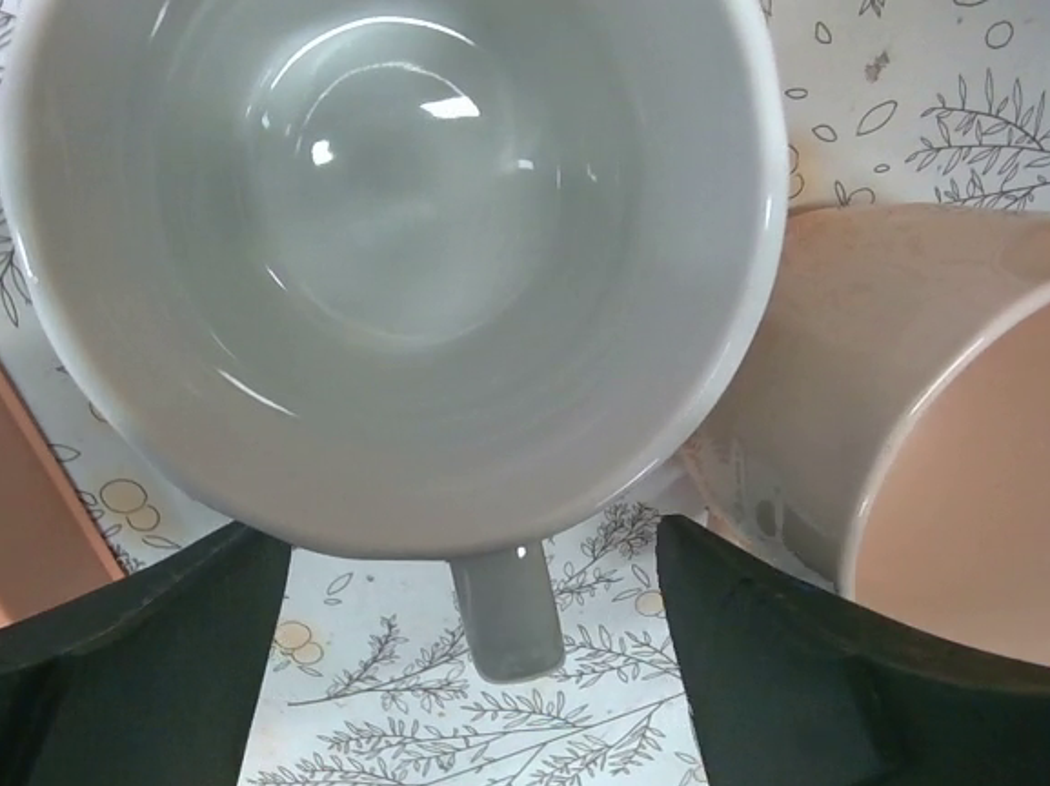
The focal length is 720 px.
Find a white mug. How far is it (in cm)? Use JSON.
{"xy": [393, 257], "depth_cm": 15.6}
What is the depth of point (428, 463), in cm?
10.8
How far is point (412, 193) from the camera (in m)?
0.15
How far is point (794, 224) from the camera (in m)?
0.16
